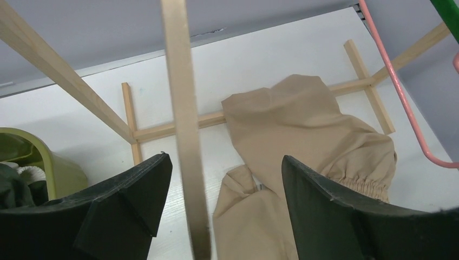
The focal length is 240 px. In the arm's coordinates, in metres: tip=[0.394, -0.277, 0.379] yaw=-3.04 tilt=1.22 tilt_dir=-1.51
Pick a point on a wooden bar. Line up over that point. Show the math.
Wooden bar: pixel (19, 36)
Where the gripper would land: (212, 197)
Gap right in the picture ~ -0.164 m
Gap up in the picture ~ 0.099 m
Picture right, in the arm's axes = (cos(yaw), sin(yaw)) = (cos(-3.04), sin(-3.04)) = (-0.995, -0.101)
Picture up, in the arm's axes = (-sin(yaw), cos(yaw)) = (0.101, -0.995)
Move = gap right * picture right + gap up * picture up = -0.164 * (-0.995, -0.101) + 0.099 * (0.101, -0.995) = (0.173, -0.082) m
Target = tip + move = (0.394, -0.277) + (0.173, -0.082) = (0.567, -0.359) m
Length of the move = sqrt(0.173**2 + (-0.082)**2) = 0.191 m
Lined up before the move (within 0.02 m)? 0.191 >= 0.02, so no
